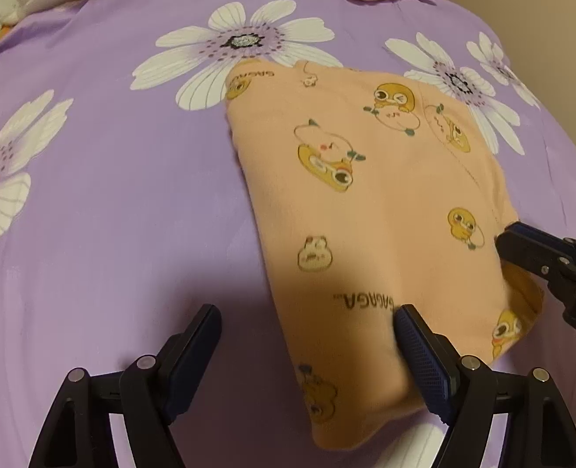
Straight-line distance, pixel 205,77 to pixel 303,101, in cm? 12.1
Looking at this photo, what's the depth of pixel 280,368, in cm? 11.2
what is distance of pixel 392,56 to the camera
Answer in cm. 27.1
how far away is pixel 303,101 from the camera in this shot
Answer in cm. 15.6
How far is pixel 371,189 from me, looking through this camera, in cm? 12.9
